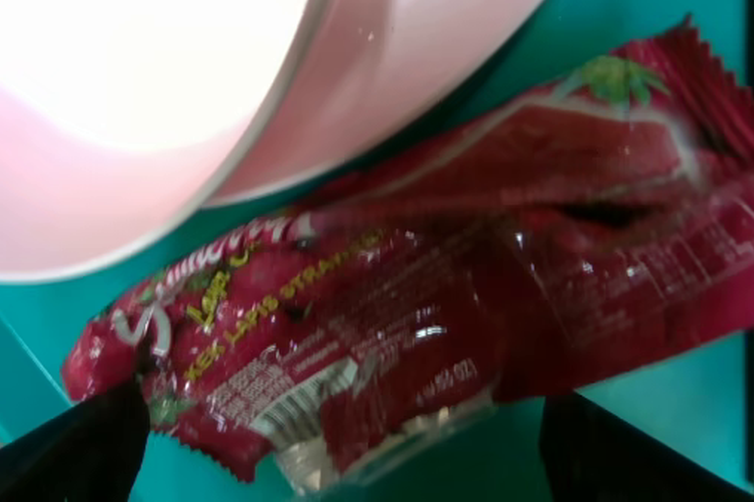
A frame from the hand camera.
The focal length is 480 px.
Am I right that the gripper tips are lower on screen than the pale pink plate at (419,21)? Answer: Yes.
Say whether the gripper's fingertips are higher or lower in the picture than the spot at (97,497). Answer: Higher.
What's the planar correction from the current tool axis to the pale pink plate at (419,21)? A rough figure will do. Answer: Right 1 cm and up 7 cm.
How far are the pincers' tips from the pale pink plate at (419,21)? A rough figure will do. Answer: 7 cm.
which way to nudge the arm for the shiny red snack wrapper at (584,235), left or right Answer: Right.
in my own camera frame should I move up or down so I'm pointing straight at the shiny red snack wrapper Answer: Up.
